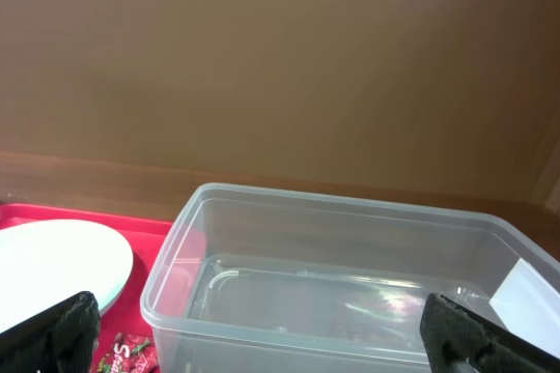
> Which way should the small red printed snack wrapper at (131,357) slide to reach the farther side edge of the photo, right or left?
Right.
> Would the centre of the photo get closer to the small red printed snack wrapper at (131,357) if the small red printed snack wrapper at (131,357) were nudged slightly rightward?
Yes.
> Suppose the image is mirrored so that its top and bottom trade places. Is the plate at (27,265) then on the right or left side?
Left.
